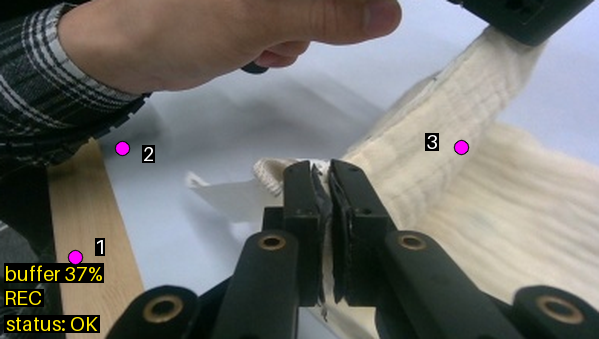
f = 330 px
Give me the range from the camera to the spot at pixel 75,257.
About 19.4 cm from the camera.
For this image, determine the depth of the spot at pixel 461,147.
Depth: 14.9 cm.
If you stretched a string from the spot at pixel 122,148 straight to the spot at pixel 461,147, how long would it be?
Best guess: 21.6 cm.
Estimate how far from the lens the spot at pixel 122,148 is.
Roughly 23.5 cm from the viewpoint.
